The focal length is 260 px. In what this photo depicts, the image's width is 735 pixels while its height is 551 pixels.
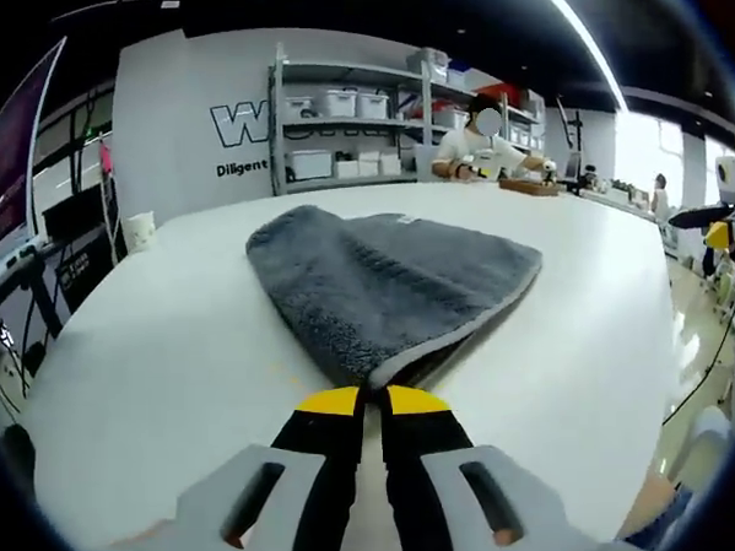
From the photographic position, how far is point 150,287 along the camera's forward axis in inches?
11.08

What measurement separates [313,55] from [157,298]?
304.9cm

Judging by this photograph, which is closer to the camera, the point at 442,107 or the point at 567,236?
the point at 567,236

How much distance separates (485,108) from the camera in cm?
122.9

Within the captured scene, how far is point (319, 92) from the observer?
2.253m

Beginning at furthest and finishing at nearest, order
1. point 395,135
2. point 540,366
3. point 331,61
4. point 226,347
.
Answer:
point 395,135
point 331,61
point 226,347
point 540,366

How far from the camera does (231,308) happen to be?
240 millimetres

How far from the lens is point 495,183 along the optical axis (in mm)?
1498

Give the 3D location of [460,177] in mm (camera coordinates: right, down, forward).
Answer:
(554, -582, 1397)

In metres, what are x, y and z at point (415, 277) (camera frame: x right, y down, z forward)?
(0.042, 0.002, 0.229)

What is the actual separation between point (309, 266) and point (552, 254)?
14.83 inches

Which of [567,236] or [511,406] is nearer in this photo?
[511,406]

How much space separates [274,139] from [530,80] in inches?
183.49

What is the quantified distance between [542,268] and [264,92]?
283.3 cm

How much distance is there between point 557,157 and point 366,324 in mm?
6441

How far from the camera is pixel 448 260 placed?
287 mm

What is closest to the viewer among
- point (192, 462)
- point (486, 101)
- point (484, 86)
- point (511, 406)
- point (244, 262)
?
point (192, 462)

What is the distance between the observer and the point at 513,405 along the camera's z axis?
128 mm

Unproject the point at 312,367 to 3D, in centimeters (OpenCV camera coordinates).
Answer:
(-3.9, 6.4, 17.1)

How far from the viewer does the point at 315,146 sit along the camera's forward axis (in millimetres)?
2511

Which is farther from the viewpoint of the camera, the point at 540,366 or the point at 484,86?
the point at 484,86

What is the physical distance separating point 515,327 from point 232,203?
2.698 meters

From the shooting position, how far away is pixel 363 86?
244.2 centimetres
